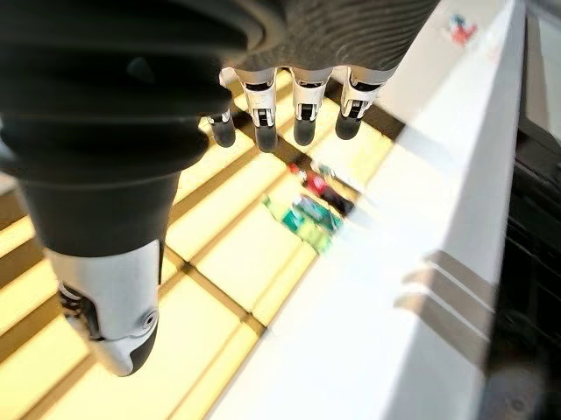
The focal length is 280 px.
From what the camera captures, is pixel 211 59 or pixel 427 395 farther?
pixel 427 395

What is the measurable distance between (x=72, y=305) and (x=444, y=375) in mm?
179

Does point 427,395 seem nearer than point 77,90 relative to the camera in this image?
No

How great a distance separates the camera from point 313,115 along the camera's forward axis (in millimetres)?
169

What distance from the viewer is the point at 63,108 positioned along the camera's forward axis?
47mm

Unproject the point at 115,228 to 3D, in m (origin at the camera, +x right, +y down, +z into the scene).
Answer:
(-0.034, 0.001, 0.062)

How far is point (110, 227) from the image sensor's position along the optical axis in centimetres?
6.2

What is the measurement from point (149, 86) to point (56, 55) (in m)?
0.01

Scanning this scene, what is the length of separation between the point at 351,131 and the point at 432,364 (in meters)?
0.14

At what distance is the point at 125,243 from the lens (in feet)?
0.21

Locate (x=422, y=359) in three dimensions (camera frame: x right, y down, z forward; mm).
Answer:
(87, 76, 156)

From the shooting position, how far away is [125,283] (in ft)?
0.23

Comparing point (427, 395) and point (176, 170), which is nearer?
point (176, 170)

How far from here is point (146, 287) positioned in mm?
75

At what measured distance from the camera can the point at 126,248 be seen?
66 mm

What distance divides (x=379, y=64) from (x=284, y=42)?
0.121 ft

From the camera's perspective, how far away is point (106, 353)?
79 mm

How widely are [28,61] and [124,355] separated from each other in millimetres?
75

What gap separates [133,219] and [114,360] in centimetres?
4.8

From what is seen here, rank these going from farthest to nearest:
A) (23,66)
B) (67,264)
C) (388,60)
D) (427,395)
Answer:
1. (427,395)
2. (388,60)
3. (67,264)
4. (23,66)

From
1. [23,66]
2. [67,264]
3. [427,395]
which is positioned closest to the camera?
[23,66]

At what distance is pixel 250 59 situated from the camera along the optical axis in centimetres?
9.2

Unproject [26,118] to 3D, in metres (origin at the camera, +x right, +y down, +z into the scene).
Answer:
(-0.042, -0.018, 0.048)
